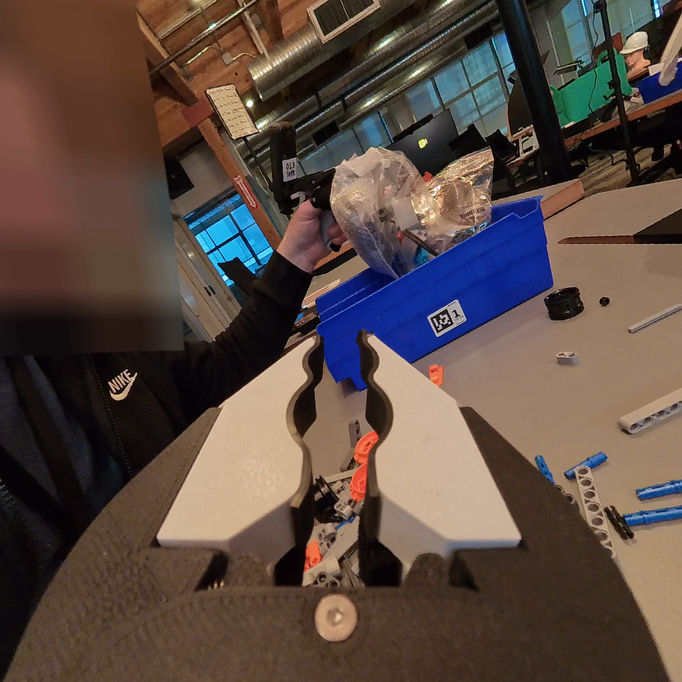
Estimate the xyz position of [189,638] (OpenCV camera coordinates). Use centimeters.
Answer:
(-2.0, 4.0, 4.4)

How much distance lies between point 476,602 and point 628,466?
19.5cm

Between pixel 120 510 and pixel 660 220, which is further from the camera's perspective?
pixel 660 220

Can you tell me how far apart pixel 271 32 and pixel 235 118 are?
258.7 centimetres

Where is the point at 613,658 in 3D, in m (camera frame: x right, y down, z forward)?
(0.038, 0.044, 0.045)

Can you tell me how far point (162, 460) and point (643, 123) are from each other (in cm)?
269.1

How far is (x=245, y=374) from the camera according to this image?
64.2cm

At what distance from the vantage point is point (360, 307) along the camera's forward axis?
410 millimetres

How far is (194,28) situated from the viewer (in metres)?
4.02

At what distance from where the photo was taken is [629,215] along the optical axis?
50.6cm

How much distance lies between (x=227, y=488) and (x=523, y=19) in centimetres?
112.7

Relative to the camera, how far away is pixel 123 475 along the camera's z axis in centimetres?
33.6

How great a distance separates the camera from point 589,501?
0.17 m

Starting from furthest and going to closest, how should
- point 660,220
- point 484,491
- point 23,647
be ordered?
1. point 660,220
2. point 484,491
3. point 23,647

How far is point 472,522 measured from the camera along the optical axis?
63mm

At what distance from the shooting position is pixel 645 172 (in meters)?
2.59

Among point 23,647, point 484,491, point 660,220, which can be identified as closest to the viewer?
point 23,647

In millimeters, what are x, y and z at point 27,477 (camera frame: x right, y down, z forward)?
(-222, 98, 243)

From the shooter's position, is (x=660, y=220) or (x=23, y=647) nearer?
(x=23, y=647)

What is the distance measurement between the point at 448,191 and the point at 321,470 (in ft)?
1.17

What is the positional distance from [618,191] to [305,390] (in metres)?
0.75

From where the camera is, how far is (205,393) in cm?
58.3
